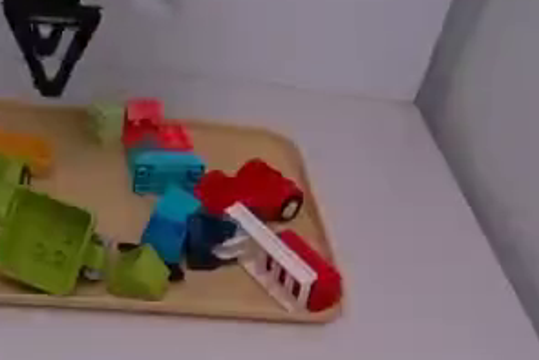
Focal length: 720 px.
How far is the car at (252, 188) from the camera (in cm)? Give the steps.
True span ≈ 9.3 cm
Opposite edges: (199, 182), (302, 194)
Span in the image = √((302 - 199)² + (194 - 182)²) = 104 px
Depth = focal length × true span / span in the image = 720 × 9.3 / 104 = 64.4 cm
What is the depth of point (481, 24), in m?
0.786
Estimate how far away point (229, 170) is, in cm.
68.5
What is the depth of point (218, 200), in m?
0.599
